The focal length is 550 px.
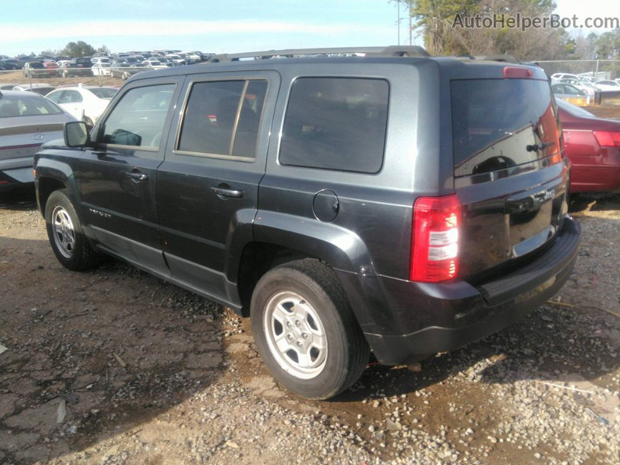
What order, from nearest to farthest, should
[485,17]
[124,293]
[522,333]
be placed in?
[522,333]
[124,293]
[485,17]

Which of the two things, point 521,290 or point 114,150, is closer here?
point 521,290

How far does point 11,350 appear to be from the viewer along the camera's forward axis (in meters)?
3.83

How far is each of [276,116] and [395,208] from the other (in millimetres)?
1009

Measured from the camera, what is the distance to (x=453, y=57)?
288 centimetres

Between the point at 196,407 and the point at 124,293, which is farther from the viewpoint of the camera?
the point at 124,293

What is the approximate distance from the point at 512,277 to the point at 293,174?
1.29 m

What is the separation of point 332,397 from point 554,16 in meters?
30.3

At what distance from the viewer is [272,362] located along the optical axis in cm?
331

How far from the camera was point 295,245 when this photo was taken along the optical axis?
293 cm

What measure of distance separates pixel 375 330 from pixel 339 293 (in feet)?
0.88

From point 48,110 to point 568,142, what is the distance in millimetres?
7550

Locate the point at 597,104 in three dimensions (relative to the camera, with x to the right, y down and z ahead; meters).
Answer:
(5.72, -2.53, 10.90)

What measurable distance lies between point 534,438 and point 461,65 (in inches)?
76.3

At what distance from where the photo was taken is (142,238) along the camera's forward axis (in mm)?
4165

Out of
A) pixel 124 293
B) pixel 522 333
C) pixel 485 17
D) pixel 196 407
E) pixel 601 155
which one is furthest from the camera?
pixel 485 17

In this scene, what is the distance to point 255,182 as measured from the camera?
3170 mm

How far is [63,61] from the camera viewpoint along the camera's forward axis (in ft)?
153

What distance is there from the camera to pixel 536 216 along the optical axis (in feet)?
10.1

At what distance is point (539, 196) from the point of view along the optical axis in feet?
10.0

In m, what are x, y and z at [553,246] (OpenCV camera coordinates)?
(1.49, 0.08, 3.34)

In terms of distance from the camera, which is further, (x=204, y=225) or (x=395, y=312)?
(x=204, y=225)

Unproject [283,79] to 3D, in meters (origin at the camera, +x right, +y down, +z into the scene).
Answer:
(-0.15, -0.88, 3.16)
